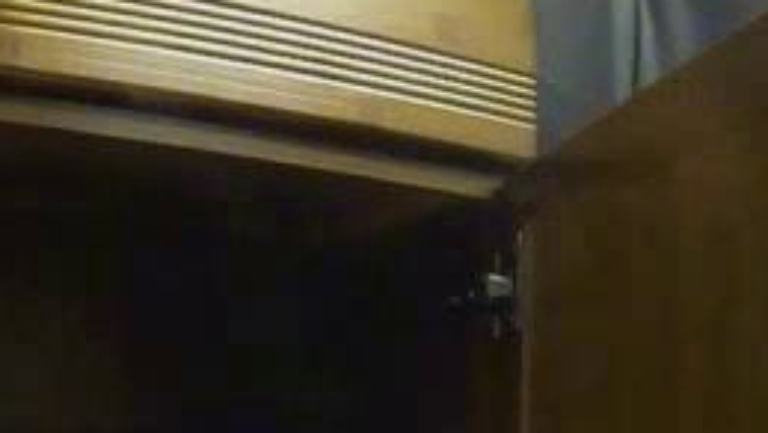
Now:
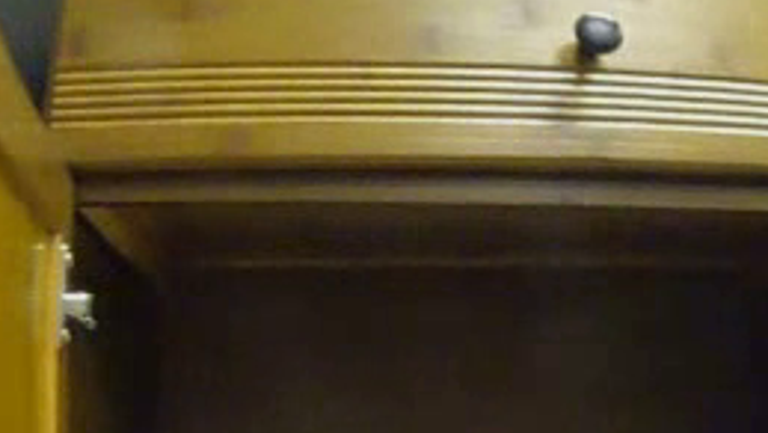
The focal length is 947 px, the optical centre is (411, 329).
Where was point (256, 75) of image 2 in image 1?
out of view
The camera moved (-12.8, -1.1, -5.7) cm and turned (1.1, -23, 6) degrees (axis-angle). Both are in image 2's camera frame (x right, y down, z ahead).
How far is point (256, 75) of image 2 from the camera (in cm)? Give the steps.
In image 1: out of view, so can't triangulate
Depth by eye ≈ 46.3 cm
